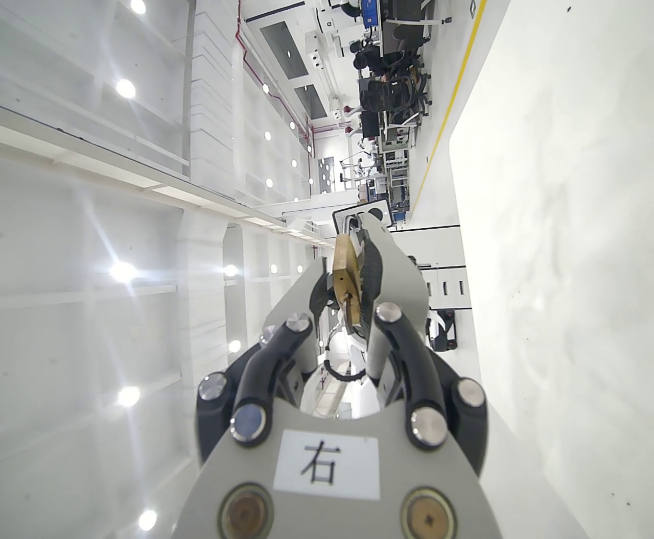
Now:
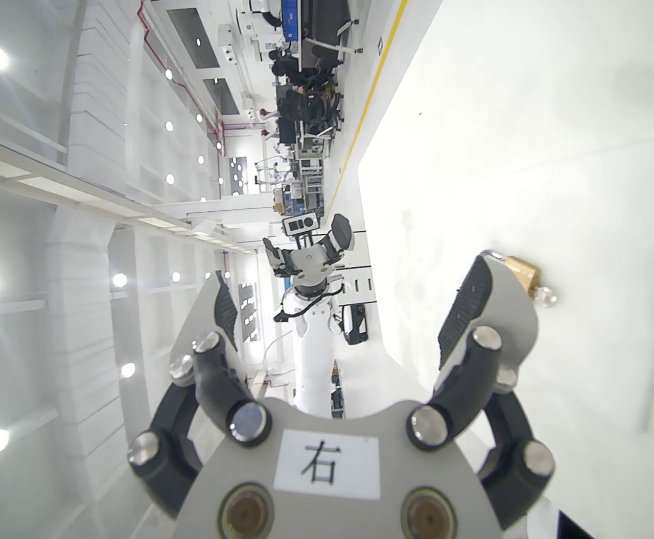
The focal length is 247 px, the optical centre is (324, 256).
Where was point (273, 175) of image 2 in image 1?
[357, 171]
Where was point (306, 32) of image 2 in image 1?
[387, 14]
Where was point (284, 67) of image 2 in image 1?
[366, 58]
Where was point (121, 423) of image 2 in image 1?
hidden
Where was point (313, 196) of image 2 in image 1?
[398, 190]
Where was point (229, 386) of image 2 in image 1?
on the gripper
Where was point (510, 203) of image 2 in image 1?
out of view
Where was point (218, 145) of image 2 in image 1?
[309, 148]
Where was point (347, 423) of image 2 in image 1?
on the gripper
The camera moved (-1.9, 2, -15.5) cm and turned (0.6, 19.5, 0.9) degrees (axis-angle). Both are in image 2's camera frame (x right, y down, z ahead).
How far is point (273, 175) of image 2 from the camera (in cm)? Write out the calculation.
Match in image 1: (357, 171)
Lens distortion: small
Corrected for the turn = (357, 171) rotated by (-0.6, -19.5, -0.9) degrees = (271, 173)
Disparity in x = 271 - 273 = -2 px, too small to triangulate
Estimated depth ~ 550.4 cm
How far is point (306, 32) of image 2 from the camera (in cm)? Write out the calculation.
Match in image 1: (387, 14)
Lens distortion: too large to triangulate
Estimated depth ~ 238.7 cm
